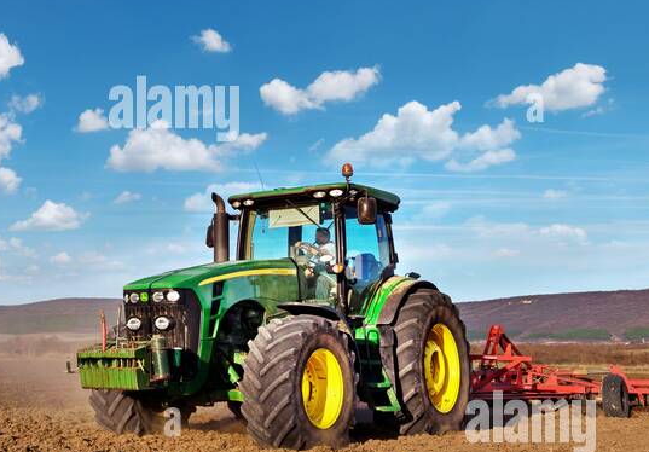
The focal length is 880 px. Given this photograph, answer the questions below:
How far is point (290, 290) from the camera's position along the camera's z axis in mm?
11112

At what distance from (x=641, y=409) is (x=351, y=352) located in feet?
22.6

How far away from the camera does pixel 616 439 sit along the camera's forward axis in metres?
11.3

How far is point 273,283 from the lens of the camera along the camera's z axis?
10873mm

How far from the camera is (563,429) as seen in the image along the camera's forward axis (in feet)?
41.3

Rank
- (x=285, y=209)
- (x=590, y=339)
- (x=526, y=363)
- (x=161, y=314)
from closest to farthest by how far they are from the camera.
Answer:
(x=161, y=314)
(x=285, y=209)
(x=526, y=363)
(x=590, y=339)

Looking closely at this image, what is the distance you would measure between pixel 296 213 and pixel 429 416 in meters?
2.92

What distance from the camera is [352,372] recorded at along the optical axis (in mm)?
9931

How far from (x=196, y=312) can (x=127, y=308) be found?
920mm

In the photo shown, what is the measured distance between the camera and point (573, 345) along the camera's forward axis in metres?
59.3

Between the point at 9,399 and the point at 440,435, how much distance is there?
10.2m

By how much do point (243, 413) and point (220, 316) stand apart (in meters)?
1.31

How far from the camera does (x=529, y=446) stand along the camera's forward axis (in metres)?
10.6

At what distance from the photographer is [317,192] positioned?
11188 millimetres

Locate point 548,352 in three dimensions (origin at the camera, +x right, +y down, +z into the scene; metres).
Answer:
(10.98, 6.29, 47.83)

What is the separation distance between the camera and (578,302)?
232 feet

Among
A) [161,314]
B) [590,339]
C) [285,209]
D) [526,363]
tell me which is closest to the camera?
[161,314]

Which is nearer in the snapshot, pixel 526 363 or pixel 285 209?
pixel 285 209

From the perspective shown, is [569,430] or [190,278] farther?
[569,430]

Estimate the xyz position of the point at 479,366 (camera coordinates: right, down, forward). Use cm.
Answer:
(223, 208, 1396)

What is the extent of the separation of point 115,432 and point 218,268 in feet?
7.73

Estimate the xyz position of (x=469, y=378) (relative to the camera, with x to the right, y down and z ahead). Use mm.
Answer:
(1864, 2022, 12480)

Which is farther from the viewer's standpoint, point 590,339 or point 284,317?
point 590,339
